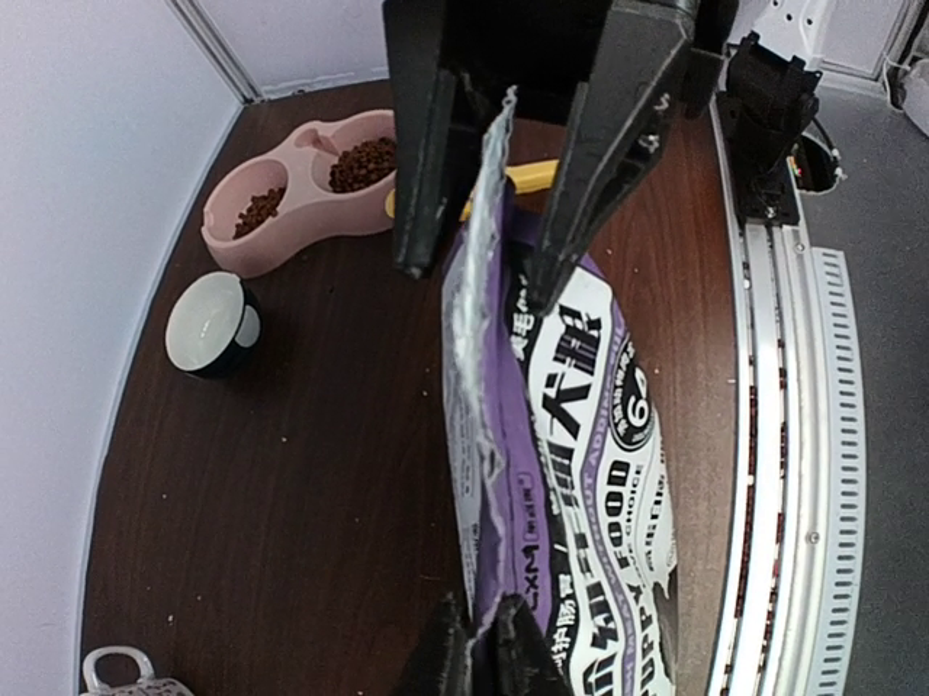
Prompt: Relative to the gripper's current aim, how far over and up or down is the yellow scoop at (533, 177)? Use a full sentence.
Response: The lateral and vertical move bringing the gripper in line with the yellow scoop at (533, 177) is 49 millimetres right and 66 millimetres up.

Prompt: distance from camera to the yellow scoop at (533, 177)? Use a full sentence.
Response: The yellow scoop at (533, 177) is at a depth of 455 millimetres.

